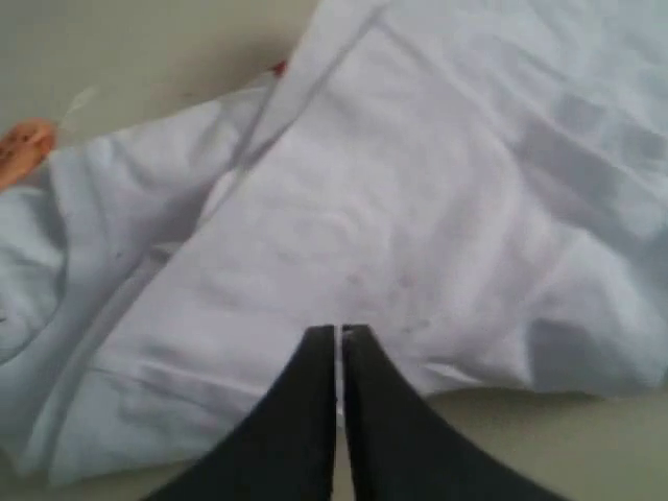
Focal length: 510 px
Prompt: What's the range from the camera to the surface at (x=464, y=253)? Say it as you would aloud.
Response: twenty-three centimetres

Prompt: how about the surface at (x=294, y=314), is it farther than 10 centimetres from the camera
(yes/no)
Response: yes

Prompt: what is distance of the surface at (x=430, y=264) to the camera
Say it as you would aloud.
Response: twenty-three centimetres

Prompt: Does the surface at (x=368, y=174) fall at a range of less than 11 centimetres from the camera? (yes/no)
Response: no

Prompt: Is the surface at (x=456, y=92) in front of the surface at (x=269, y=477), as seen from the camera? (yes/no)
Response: no

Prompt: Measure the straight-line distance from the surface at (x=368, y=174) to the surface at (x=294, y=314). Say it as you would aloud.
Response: seven centimetres

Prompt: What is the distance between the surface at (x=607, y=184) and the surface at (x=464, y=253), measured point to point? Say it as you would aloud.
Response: seven centimetres

